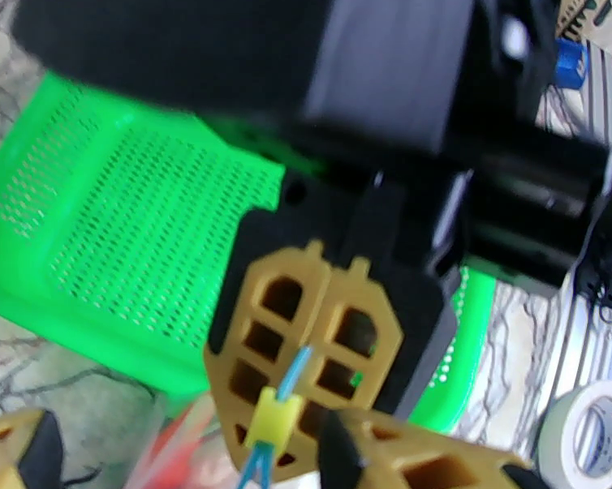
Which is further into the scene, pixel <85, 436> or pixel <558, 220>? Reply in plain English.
Of pixel <85, 436> and pixel <558, 220>, the more distant from the viewpoint is pixel <85, 436>.
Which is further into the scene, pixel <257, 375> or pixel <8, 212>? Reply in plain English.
Of pixel <257, 375> and pixel <8, 212>, the more distant from the viewpoint is pixel <8, 212>.
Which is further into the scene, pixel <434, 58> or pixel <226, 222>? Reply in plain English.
Of pixel <434, 58> and pixel <226, 222>, the more distant from the viewpoint is pixel <226, 222>.
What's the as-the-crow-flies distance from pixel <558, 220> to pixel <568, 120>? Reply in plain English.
Pixel <558, 220> and pixel <568, 120> sit about 59.0 cm from each other.
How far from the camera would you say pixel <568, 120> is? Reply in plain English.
The z-distance from the camera to pixel <568, 120> is 61.3 cm.
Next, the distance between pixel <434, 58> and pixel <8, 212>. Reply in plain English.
Straight-line distance, pixel <434, 58> to pixel <8, 212>: 37.7 cm.
